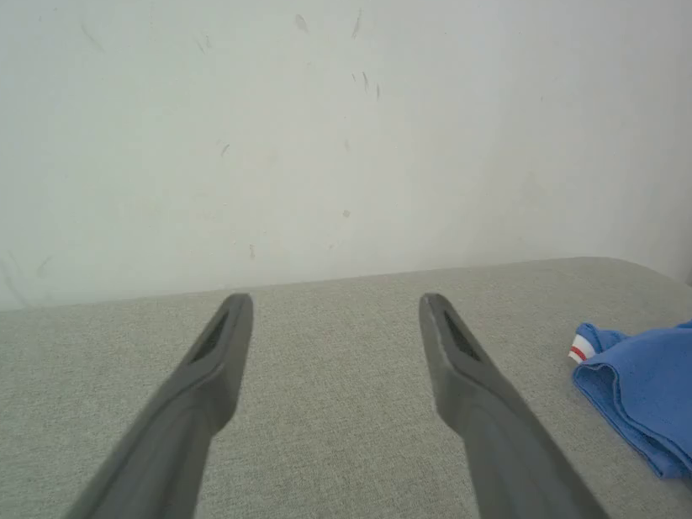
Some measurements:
Prompt: So how far away from us is the point at [592, 30] in this picture?
Response: About 533 millimetres

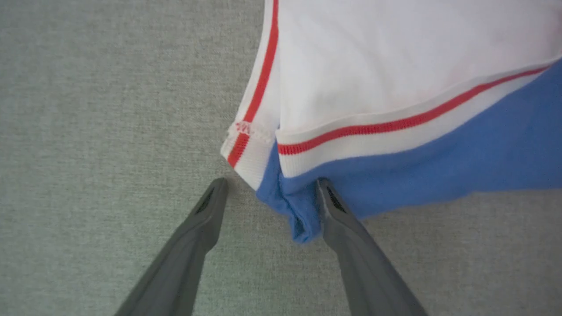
Prompt: So how far away from us is the point at [234, 119] in this picture?
Response: About 102 millimetres

